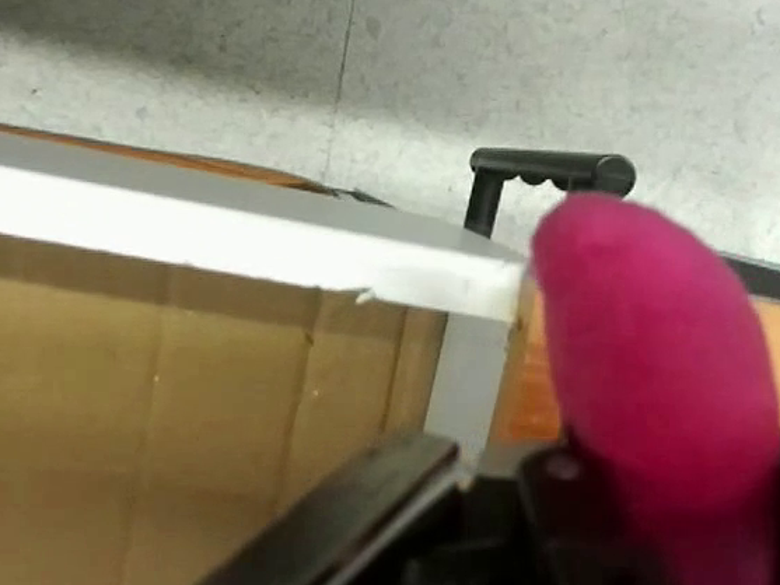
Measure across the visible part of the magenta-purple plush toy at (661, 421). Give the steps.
Real span: about 2.9 cm
Endpoints: (571, 441), (777, 397)
Apparent span = sqrt((777 - 571)^2 + (441 - 397)^2) = 211 px
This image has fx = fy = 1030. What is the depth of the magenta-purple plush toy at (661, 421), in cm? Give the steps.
Depth = focal length * real span / apparent span = 1030 * 2.9 / 211 = 14.2 cm
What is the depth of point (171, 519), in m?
0.284
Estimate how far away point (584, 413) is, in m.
0.141
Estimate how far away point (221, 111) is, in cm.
76.7
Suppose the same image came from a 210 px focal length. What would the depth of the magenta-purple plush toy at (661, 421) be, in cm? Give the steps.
Depth = focal length * real span / apparent span = 210 * 2.9 / 211 = 2.9 cm
